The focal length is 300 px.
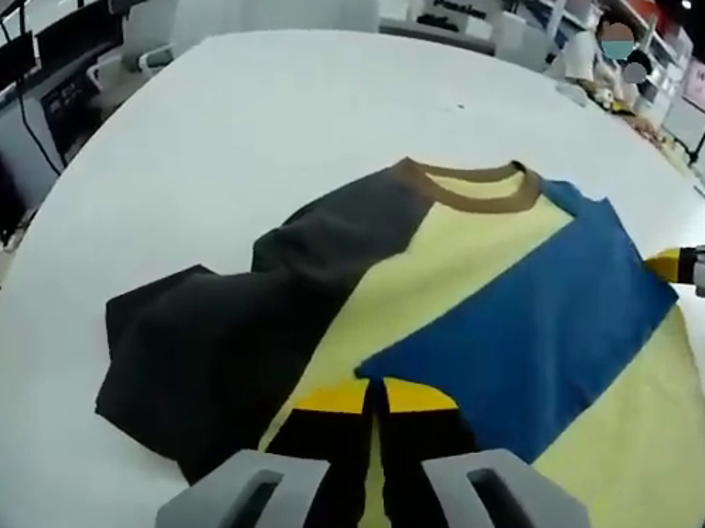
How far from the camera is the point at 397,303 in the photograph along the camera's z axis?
14.8 centimetres

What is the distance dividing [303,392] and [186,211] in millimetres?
145

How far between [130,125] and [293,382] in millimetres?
351

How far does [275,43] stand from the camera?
0.517 m

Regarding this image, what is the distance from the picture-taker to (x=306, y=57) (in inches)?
17.20

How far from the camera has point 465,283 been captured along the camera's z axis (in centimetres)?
16.1

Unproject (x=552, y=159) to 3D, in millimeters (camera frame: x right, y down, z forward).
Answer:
(251, -130, 300)

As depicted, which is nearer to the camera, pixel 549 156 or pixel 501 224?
pixel 501 224

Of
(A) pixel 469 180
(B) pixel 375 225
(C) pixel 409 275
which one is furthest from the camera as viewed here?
(A) pixel 469 180

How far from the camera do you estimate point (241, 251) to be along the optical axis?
0.548 feet

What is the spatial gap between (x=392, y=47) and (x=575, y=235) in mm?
624

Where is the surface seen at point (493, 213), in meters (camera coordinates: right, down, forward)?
(0.105, -0.037, 0.205)

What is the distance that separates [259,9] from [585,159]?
3.097ft

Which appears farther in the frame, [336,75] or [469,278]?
[336,75]

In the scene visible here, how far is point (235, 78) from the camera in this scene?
34.9cm

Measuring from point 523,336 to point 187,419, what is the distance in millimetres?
164

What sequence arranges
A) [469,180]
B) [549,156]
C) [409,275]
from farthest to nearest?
1. [549,156]
2. [469,180]
3. [409,275]

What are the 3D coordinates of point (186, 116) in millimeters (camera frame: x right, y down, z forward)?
(-189, -161, 270)

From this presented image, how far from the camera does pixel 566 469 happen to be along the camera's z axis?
96 millimetres

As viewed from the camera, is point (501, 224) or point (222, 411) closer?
point (222, 411)

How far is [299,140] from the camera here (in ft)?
0.808

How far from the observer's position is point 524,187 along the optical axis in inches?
9.16

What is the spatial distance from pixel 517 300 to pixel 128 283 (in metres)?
0.229
